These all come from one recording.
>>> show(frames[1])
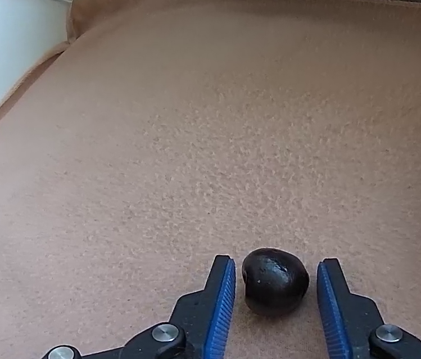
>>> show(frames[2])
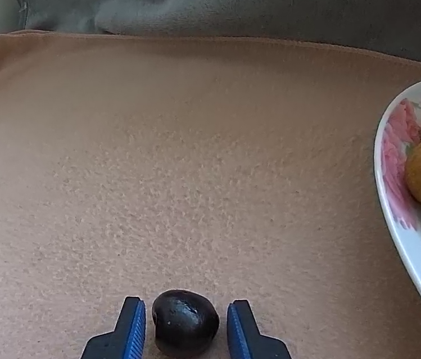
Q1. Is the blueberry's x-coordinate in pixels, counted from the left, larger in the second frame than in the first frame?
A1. no

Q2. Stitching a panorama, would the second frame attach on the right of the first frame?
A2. yes

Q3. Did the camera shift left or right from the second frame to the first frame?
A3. left

